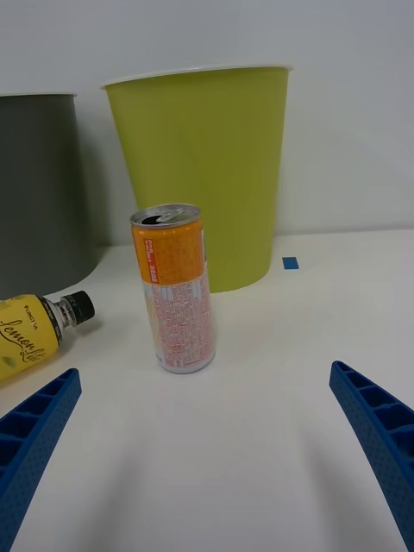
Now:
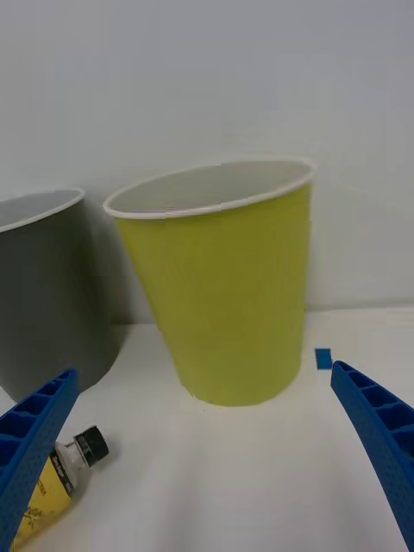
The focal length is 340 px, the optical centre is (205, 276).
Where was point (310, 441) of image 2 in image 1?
[278, 310]
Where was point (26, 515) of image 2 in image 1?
[18, 343]
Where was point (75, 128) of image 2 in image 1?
[66, 33]
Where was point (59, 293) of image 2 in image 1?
[47, 179]
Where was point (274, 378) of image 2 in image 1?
[247, 262]
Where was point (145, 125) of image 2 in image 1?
[136, 35]
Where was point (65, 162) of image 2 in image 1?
[53, 69]
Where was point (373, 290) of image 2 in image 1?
[334, 214]
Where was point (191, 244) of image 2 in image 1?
[184, 105]
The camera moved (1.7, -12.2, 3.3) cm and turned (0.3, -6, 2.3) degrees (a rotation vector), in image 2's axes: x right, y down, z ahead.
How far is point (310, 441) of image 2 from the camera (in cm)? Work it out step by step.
Same point in image 1: (278, 310)
Lens distortion: small
Corrected for the turn = (278, 310) rotated by (-0.3, 6, -2.3) degrees = (318, 309)
Parallax in y = 309 - 441 = -132 px
Pixels from centre = 309 - 276 = 33 px
Depth = (focal length · move down - pixels from centre · move ahead) / parallax = (340 · (-12.2) - 33 · 3.3) / (-132) = (-4148 - 108.9) / (-132) = -4256.9 / (-132) = 32.2 cm
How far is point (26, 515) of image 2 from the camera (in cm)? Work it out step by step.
Same point in image 1: (18, 343)
Lens distortion: small
Corrected for the turn = (18, 343) rotated by (-0.3, 6, -2.3) degrees = (64, 348)
Parallax in y = 348 - 515 = -167 px
Pixels from centre = 348 - 276 = 72 px
Depth = (focal length · move down - pixels from centre · move ahead) / parallax = (340 · (-12.2) - 72 · 3.3) / (-167) = (-4148 - 237.6) / (-167) = -4385.6 / (-167) = 26.3 cm
